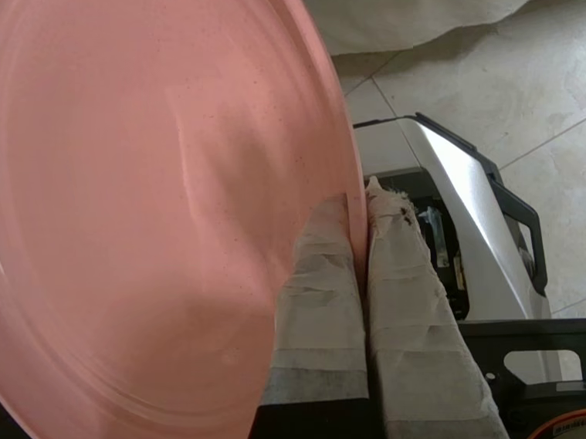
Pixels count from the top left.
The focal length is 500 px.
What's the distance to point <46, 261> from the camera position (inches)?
Approximately 8.5 in.

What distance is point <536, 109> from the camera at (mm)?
I'd estimate 987 mm.

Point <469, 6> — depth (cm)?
Roughly 69.9 cm from the viewpoint.

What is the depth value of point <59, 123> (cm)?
Estimated at 20.8 cm.

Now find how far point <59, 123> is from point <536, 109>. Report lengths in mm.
Close to 992 mm.

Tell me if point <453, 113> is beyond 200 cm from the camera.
no

